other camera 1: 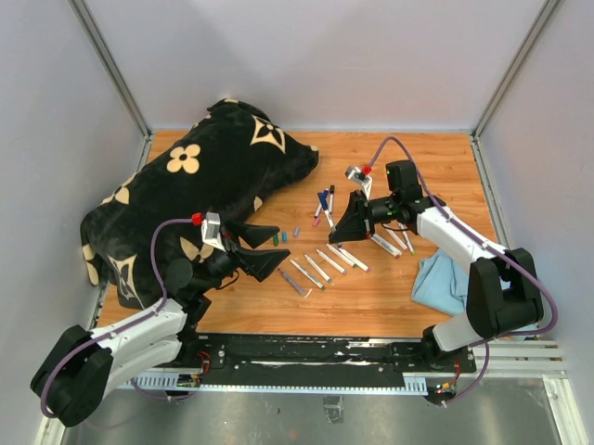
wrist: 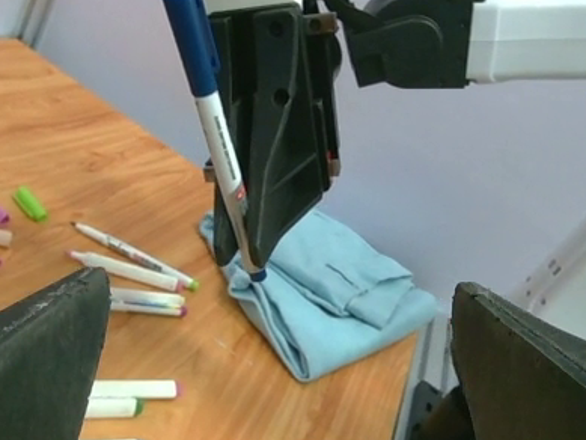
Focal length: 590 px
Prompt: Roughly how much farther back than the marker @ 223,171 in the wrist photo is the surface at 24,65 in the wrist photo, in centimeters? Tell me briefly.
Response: 54.3 cm more distance.

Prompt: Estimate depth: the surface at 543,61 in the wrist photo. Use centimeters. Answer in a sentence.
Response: The camera is 36.9 cm from the surface at 543,61 in the wrist photo.

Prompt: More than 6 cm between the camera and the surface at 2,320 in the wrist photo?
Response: Yes.

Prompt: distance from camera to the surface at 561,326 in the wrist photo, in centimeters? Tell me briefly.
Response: Depth: 46.0 cm.

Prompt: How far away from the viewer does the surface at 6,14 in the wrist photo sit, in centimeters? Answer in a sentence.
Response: I'd say 85.2 cm.

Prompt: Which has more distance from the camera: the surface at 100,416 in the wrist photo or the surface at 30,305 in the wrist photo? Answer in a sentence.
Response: The farther one is the surface at 100,416 in the wrist photo.

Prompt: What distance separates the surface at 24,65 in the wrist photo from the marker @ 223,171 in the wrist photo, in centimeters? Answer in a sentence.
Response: It's about 66.8 cm.

